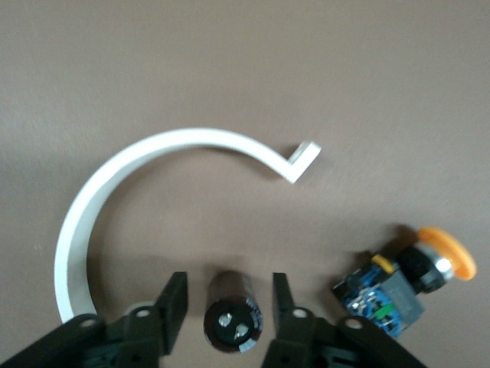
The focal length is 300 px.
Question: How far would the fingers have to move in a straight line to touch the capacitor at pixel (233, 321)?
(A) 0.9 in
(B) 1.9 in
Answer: A

